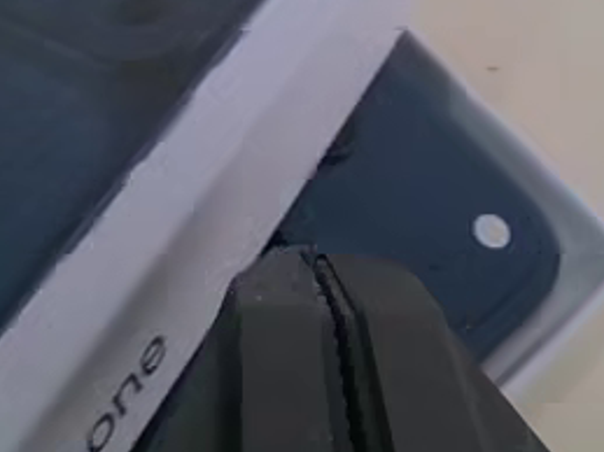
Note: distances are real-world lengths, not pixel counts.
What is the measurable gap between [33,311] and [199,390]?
0.031 metres

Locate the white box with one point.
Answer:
(593, 290)

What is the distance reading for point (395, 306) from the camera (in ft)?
0.257

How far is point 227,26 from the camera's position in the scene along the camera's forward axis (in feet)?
0.381

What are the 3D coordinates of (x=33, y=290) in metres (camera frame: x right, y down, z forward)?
(-0.028, 0.007, 0.095)

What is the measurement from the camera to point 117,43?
0.371ft

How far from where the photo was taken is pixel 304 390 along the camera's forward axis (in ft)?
0.223

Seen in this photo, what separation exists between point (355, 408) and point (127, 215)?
0.137 ft

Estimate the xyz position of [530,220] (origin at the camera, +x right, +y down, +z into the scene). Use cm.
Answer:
(3.8, -0.1, 15.6)

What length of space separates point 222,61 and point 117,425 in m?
0.045

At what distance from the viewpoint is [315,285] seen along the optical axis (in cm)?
8.2

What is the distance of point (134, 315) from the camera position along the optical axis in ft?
0.322

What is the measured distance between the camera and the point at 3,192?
101 mm

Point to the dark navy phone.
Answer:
[430,194]

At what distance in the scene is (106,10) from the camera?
116 mm
